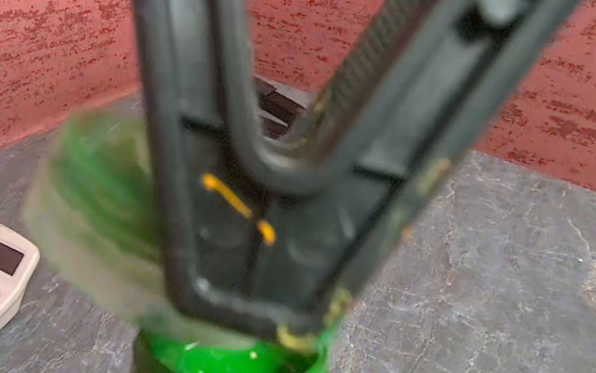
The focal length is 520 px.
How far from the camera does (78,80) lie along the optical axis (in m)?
0.687

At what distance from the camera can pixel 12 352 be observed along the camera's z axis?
363 mm

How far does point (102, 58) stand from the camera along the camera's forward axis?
2.323 feet

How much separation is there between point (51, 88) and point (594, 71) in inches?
26.54

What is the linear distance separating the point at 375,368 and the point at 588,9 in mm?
483

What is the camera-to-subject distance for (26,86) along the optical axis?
619 mm

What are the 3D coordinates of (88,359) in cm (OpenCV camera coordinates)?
(-15.7, 12.1, 36.9)

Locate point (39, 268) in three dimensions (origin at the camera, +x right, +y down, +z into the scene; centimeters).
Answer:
(-23.2, 6.9, 43.3)

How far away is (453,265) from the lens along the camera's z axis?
515 mm

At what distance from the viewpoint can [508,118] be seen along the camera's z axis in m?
0.744

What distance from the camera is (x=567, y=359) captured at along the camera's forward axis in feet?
1.448

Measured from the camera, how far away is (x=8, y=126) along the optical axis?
0.617 metres

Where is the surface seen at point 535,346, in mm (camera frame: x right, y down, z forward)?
(181, 116, 446)

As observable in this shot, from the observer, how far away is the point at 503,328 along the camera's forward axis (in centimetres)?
45.8
